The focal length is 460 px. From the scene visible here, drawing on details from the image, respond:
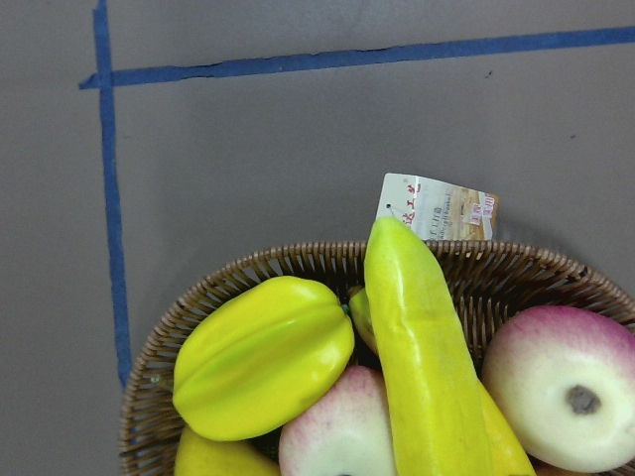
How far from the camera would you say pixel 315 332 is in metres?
0.215

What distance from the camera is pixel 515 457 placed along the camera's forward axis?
197mm

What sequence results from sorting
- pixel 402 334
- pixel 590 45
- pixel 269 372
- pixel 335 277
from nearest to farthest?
pixel 402 334, pixel 269 372, pixel 335 277, pixel 590 45

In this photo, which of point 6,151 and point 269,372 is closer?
point 269,372

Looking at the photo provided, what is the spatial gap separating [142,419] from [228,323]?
0.083m

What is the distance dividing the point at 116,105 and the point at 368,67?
15.5 cm

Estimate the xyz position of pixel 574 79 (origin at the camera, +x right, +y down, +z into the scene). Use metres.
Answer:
(0.153, -0.094, 0.273)

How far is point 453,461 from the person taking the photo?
6.84 inches

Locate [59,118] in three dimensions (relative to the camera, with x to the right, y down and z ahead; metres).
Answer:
(-0.160, -0.073, 0.282)

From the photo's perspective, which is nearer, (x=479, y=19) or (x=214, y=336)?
(x=214, y=336)

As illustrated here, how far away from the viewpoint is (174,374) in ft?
0.753

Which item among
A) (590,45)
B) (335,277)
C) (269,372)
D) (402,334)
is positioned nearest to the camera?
(402,334)

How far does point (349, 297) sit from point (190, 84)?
0.160 meters

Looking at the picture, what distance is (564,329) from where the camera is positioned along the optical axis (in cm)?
21.3

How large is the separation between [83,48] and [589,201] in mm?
321

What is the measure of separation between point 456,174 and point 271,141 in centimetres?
11.4

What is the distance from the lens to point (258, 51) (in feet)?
0.909

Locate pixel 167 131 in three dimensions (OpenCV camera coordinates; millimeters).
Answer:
(-93, -64, 281)

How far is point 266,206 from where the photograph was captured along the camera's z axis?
11.07 inches

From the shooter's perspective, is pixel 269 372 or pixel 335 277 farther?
pixel 335 277

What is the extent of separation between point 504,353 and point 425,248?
6.8 cm

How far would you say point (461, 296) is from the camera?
269 millimetres

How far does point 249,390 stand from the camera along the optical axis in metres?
0.214
